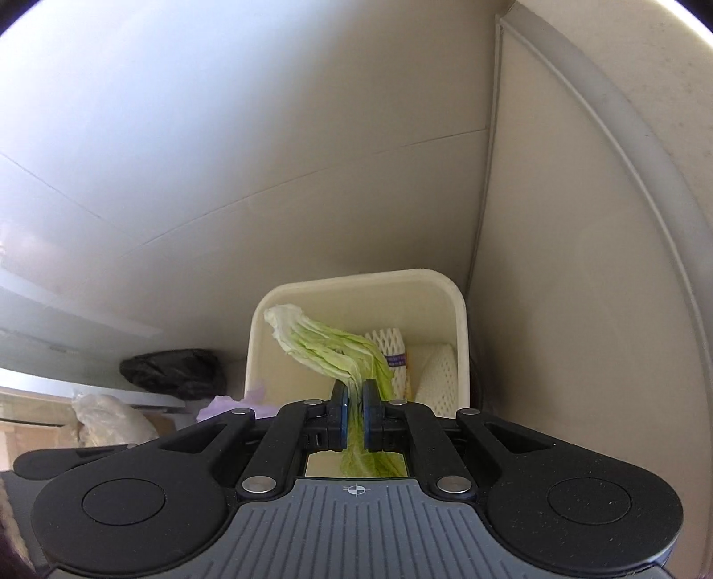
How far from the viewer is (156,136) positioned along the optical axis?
0.554ft

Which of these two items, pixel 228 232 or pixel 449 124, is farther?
pixel 228 232

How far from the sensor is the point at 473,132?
209mm

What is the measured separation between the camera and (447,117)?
19.6 cm

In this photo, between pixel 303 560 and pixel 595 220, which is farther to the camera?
pixel 595 220

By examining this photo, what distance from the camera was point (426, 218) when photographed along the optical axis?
30.9 centimetres

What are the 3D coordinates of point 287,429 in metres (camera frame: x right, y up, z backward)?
(-0.019, -0.031, -0.079)

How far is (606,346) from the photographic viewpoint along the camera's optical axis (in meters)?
0.13

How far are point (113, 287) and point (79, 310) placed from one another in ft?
0.36

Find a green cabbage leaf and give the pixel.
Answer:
(321, 350)

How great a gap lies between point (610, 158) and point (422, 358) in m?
0.29

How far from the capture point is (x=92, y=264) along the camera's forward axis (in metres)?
0.27

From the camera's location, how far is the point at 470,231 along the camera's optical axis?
0.34m

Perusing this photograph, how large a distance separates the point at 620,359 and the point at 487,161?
0.18m

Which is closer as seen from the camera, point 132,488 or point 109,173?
point 132,488

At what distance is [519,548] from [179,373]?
712 mm

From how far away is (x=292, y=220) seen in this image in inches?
11.41

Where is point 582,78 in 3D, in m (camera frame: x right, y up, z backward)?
(0.078, 0.081, -0.074)
